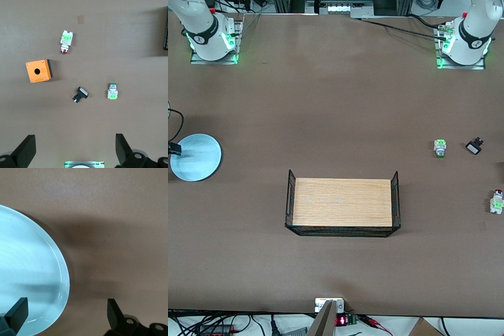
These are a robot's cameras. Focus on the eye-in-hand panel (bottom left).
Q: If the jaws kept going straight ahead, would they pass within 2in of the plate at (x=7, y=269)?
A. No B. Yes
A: A
